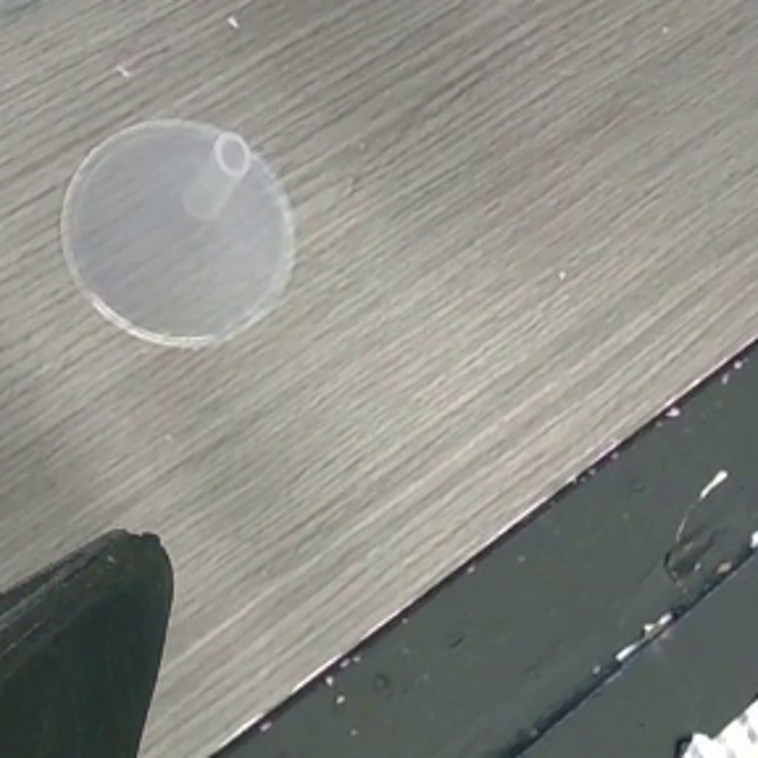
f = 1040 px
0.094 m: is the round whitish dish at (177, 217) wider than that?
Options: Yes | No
No
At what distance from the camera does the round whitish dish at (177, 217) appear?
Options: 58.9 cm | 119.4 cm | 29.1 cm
29.1 cm
